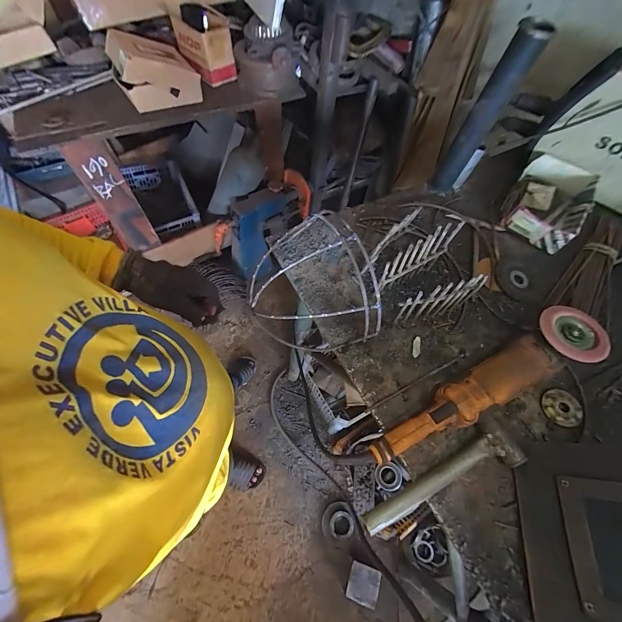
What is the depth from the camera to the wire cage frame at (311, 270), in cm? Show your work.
Opposite edges: (331, 212), (331, 351)
True size parallel to the image plane ≈ 21.7 cm
Size in the image = 351 − 212 = 139 px
Focal length ≈ 290 px
Depth = focal length × true size / size in the image = 290 × 21.7 / 139 = 45.3 cm
